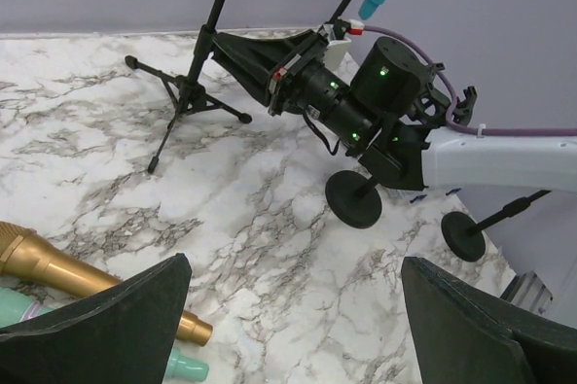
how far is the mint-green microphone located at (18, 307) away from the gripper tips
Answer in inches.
Around 12.3 inches, I'd say.
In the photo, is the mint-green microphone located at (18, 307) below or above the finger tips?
In the photo, the mint-green microphone located at (18, 307) is below the finger tips.
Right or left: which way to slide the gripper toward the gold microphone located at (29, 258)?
I'd say left.
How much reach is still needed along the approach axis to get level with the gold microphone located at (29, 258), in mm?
114 millimeters ahead.
